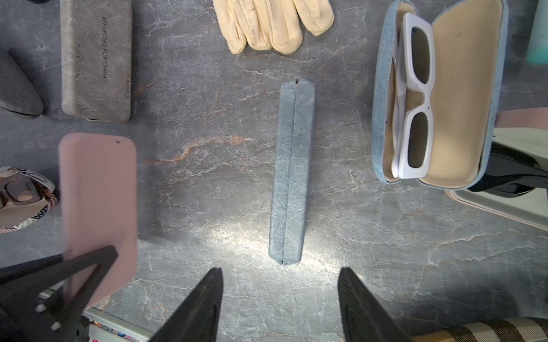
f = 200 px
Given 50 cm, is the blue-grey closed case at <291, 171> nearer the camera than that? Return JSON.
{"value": true}
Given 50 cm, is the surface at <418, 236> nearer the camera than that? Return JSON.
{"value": true}
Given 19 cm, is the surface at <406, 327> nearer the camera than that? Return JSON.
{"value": false}
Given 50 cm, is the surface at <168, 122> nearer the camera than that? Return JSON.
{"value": true}
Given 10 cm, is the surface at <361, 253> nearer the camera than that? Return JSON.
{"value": false}
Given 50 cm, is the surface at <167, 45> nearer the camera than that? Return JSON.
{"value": true}
